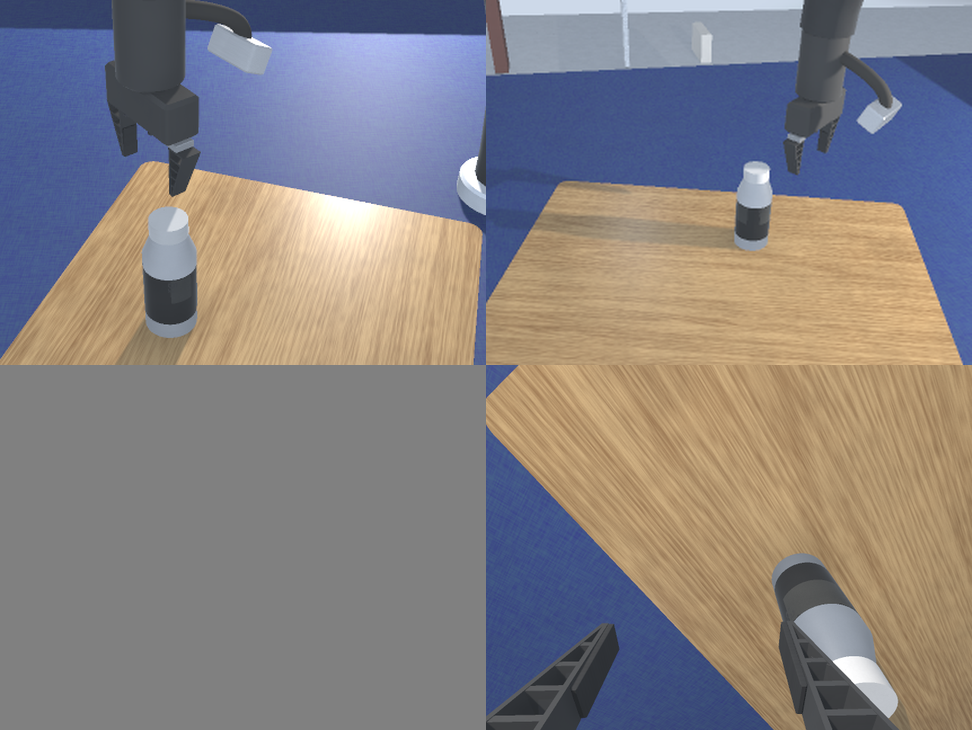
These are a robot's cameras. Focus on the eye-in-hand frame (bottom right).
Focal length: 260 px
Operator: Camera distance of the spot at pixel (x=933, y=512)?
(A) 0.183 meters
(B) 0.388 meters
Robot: A
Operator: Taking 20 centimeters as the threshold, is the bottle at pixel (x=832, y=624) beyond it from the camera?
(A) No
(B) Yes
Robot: A
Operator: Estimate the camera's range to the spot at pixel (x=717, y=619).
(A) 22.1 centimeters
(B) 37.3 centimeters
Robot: A
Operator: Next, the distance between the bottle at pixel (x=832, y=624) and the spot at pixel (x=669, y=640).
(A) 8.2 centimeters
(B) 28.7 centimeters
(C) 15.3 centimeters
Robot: C
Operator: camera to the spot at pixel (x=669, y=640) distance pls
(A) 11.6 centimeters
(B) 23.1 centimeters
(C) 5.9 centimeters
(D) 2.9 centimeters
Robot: B
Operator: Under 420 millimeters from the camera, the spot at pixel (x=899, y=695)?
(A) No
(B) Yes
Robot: B
